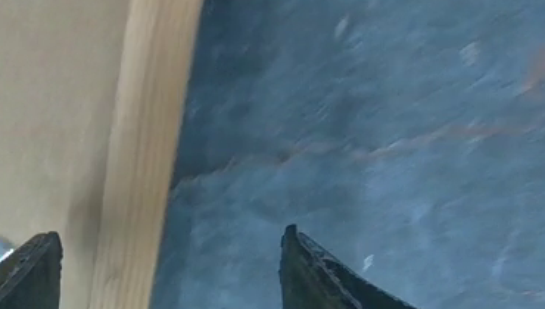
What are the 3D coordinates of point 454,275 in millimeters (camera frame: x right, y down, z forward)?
(49, 34, 185)

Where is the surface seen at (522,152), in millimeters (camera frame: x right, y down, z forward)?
(63, 0, 176)

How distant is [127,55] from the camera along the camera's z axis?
0.148 metres

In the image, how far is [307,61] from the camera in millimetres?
160

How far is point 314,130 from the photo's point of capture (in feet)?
0.545

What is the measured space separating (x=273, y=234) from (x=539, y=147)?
7.2 cm

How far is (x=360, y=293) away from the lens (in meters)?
0.106

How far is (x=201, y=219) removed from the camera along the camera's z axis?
0.557ft

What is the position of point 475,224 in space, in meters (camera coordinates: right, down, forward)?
(0.053, 0.019, 0.181)

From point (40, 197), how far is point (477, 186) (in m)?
0.115

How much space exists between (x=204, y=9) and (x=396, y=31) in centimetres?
4.7

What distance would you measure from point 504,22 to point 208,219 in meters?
0.088

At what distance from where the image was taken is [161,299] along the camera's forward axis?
6.91 inches

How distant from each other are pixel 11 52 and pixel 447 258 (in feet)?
0.419

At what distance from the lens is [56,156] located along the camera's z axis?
0.519 ft

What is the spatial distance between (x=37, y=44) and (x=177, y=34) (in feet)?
0.116

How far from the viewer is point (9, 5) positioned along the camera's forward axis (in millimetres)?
146

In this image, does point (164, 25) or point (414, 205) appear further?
point (414, 205)

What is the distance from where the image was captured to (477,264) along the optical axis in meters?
0.184
